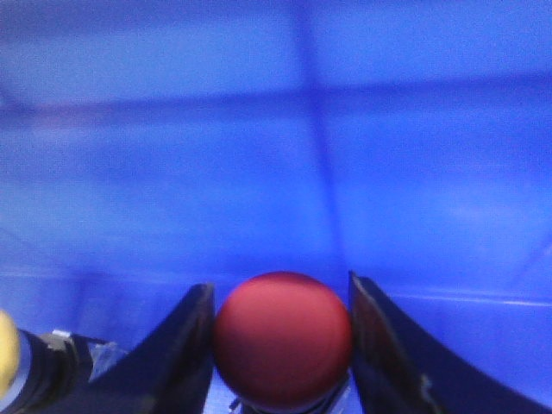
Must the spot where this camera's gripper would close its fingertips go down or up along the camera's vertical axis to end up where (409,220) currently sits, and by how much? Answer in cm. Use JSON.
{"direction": "up", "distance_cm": 2.4}

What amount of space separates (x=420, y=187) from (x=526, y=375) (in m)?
0.102

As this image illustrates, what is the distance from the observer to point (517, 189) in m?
0.118

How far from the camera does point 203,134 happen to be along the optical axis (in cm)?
11.2

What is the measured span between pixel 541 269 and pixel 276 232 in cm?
10.0

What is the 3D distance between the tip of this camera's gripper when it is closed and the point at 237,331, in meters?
0.014

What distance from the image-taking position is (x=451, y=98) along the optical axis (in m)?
0.091

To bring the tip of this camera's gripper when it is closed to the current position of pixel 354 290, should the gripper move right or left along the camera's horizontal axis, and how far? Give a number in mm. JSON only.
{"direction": "right", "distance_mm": 17}

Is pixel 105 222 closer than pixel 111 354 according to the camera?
Yes

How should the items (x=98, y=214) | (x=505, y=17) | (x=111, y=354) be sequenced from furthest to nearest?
(x=111, y=354) > (x=98, y=214) > (x=505, y=17)

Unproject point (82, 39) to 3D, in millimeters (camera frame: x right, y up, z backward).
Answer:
(-39, 33, -88)

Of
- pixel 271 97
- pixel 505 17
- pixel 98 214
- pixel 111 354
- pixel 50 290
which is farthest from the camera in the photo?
pixel 50 290

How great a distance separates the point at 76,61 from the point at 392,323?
88mm

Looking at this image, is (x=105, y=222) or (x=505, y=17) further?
(x=105, y=222)

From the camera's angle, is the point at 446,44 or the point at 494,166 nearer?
the point at 446,44

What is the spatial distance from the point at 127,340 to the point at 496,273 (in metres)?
0.166

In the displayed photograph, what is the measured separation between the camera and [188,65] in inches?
3.60

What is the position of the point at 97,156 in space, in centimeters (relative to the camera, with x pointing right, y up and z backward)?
(-5.2, 1.2, -12.6)

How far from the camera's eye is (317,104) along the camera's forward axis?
0.097 metres

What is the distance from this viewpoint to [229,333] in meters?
0.110

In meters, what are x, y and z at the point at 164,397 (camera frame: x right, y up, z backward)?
(-0.018, -0.032, -0.069)

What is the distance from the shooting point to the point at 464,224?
0.138 metres

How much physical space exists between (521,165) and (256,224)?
0.279ft

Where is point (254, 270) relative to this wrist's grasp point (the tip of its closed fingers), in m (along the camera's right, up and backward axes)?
(-0.012, -0.002, -0.081)

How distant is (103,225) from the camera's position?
0.171 metres

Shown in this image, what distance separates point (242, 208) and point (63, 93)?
65 mm

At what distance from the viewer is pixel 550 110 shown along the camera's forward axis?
0.298 feet
